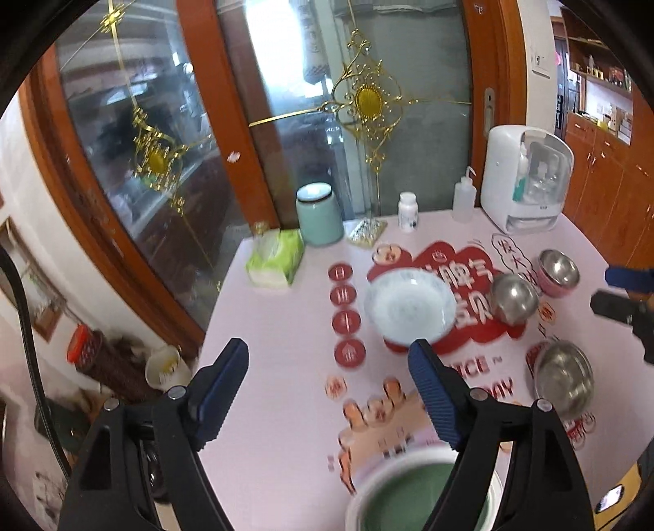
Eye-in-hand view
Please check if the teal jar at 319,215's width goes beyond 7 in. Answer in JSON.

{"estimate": false}

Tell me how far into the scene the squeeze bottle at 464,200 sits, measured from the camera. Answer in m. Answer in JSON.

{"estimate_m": 0.582}

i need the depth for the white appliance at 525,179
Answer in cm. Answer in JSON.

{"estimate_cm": 45.9}

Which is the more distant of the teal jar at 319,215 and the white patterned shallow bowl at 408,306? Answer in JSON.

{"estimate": "teal jar"}

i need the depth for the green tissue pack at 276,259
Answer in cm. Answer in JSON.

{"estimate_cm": 55.6}

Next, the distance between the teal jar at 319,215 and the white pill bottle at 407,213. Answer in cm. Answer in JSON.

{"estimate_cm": 21.9}

